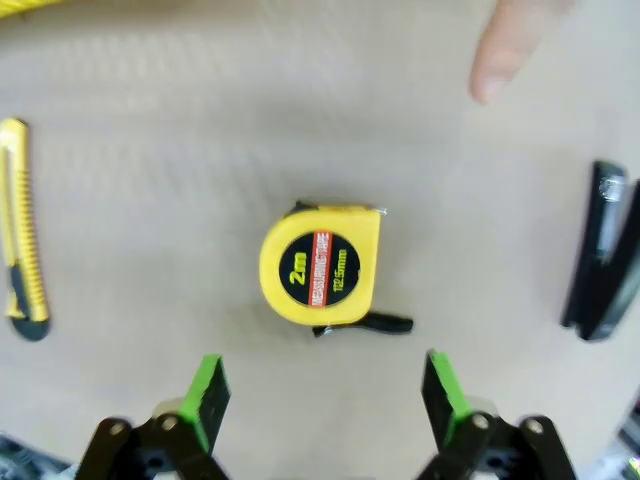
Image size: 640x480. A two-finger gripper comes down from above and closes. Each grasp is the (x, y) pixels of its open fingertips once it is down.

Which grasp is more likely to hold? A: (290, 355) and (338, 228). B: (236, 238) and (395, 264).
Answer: B

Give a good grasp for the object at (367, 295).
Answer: [[240, 255], [389, 263]]

